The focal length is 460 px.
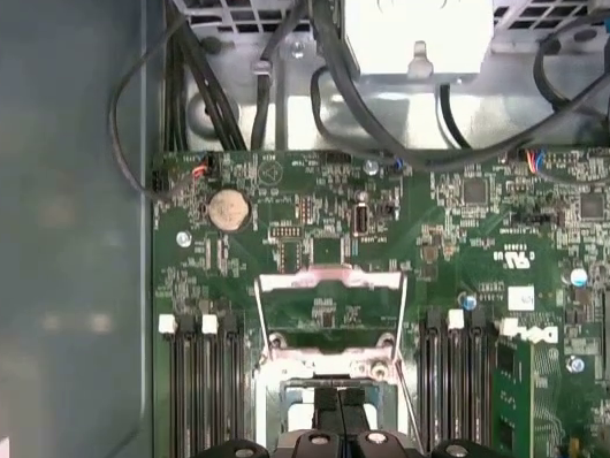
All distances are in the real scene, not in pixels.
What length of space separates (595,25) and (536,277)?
0.439 ft

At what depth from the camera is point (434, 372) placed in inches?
8.78

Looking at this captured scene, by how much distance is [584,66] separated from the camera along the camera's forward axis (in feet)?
0.781

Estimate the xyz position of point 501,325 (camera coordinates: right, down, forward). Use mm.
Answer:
(90, 44, 207)

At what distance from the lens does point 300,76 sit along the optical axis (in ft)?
0.802

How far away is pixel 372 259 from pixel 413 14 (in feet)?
0.384

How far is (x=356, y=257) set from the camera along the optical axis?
22.8 cm

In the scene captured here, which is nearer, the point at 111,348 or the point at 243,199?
the point at 111,348

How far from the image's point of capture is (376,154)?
0.746ft

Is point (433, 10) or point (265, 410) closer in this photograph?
point (433, 10)

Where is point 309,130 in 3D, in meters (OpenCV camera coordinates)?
(0.002, -0.052, 0.244)

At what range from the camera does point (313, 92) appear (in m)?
0.234

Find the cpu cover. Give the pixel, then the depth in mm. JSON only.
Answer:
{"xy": [332, 272], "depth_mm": 226}

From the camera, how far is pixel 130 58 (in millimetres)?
213

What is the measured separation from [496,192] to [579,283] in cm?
5.8

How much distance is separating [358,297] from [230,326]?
0.209 feet

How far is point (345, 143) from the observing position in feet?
0.775

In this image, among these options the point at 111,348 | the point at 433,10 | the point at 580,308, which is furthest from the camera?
the point at 580,308
